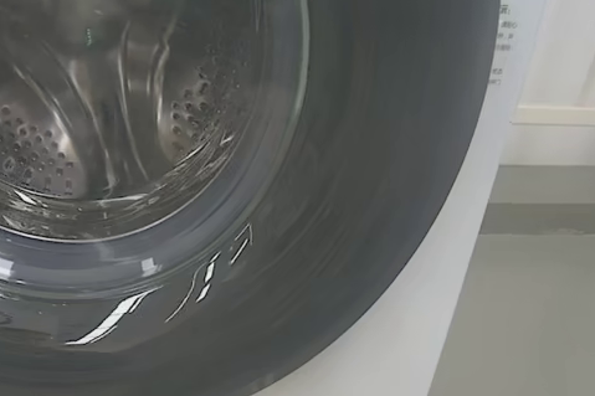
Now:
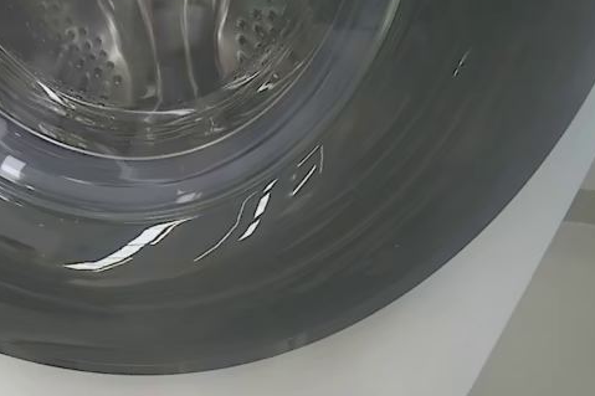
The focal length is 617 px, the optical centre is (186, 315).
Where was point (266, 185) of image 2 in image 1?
[214, 254]
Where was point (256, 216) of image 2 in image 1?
[206, 281]
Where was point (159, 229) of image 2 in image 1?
[133, 299]
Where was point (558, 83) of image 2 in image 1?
[442, 141]
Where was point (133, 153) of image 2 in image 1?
[99, 235]
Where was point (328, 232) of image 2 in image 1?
[276, 283]
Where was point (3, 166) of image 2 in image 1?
out of view
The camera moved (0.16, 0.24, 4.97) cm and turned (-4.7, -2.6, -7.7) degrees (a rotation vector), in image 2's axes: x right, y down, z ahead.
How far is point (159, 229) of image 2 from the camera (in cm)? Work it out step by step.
In image 1: (133, 299)
Lens distortion: small
Without the rotation = (133, 299) rotated by (4.7, 2.6, 7.7) degrees = (167, 243)
Parallax in y = 243 - 229 = 14 px
Pixels from centre = 243 - 315 = -72 px
Depth = (focal length * move down - pixels from centre * move ahead) / parallax = (617 * 0.24 - (-72) * 4.97) / 14 = (148.08 - (-357.84)) / 14 = 505.92 / 14 = 36.1 cm
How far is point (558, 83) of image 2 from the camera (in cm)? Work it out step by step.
In image 1: (442, 141)
Lens distortion: too large to triangulate
Estimated depth: about 27.5 cm
